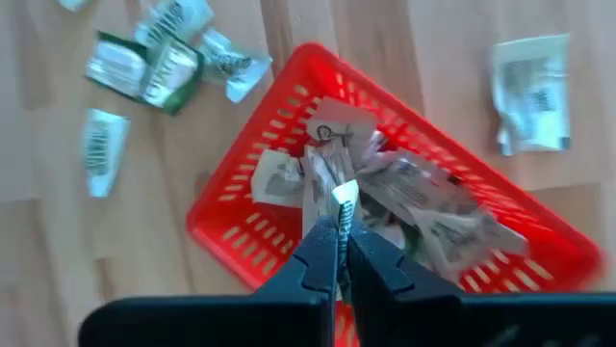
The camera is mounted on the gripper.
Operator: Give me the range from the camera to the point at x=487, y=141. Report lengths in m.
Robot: 0.178 meters from the camera.
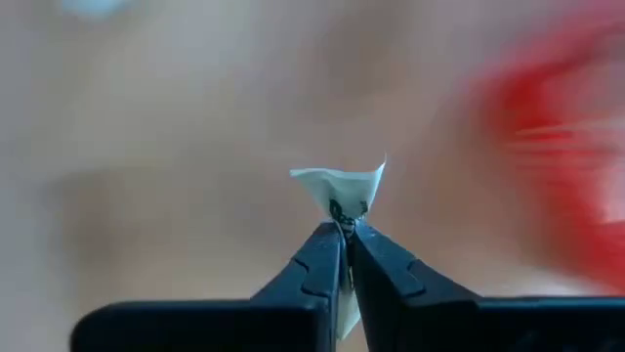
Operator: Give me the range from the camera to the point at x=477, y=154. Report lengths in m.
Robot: 0.144 meters from the camera.
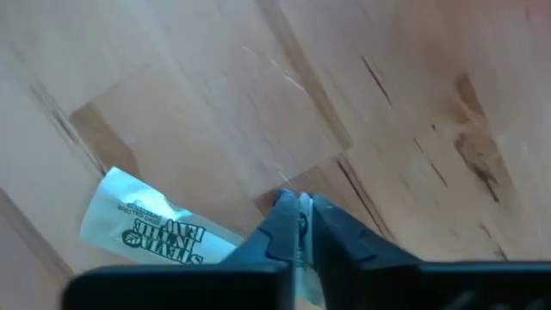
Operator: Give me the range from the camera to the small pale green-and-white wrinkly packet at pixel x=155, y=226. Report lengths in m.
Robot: 0.106 meters from the camera.
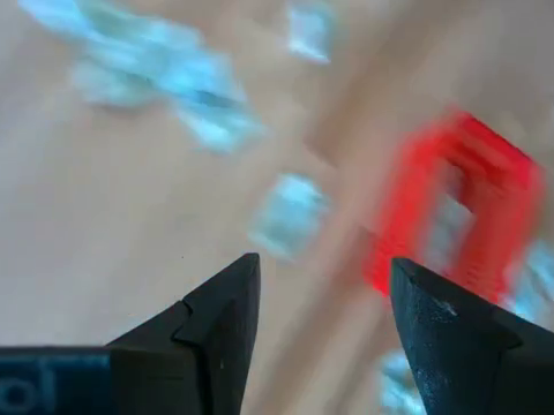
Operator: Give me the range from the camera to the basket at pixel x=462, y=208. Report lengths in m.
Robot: 0.338 meters from the camera.
